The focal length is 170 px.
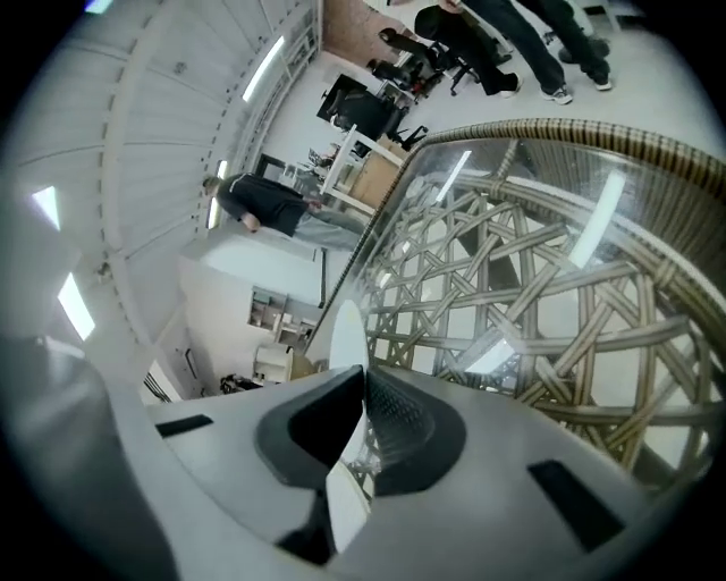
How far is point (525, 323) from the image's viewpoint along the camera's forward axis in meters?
0.07

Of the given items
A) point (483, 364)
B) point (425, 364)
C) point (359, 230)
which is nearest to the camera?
point (483, 364)

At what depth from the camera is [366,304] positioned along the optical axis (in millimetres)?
221

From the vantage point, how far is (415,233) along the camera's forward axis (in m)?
0.17

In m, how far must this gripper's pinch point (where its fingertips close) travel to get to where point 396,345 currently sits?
0.06

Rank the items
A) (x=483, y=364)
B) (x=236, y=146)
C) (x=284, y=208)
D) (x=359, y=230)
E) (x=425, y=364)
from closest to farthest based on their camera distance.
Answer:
(x=483, y=364) < (x=425, y=364) < (x=284, y=208) < (x=359, y=230) < (x=236, y=146)

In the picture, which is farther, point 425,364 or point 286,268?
point 286,268

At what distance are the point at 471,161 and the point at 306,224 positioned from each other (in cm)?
126.4

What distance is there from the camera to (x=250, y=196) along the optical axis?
1.00 metres

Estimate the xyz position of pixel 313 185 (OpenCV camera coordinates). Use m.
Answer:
(-1.476, -2.737, 4.238)

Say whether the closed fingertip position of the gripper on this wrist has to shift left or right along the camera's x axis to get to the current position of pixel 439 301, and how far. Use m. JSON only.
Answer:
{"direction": "right", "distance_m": 0.062}

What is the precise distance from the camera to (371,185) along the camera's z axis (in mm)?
1412

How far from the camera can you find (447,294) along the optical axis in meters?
0.12

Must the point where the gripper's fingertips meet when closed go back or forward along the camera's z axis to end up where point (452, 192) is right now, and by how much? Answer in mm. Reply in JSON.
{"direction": "forward", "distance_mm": 29}

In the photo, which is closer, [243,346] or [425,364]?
[425,364]

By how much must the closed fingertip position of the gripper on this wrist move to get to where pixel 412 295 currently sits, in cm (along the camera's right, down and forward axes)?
(4.8, -4.3, 4.6)

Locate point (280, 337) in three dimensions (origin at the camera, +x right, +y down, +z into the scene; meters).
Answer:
(-1.711, 1.049, 3.108)

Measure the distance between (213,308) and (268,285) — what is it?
4.530ft

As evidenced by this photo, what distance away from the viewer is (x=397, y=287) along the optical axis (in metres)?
0.17

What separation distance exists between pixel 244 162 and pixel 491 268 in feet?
17.04

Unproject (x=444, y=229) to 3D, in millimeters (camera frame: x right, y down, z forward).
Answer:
(66, -47, 137)

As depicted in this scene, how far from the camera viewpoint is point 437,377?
0.10m

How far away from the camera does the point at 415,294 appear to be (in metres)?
0.15

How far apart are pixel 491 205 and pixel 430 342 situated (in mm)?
108

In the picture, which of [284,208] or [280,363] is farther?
[280,363]

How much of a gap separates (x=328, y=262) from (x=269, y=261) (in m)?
1.39

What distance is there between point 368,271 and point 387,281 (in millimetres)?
56
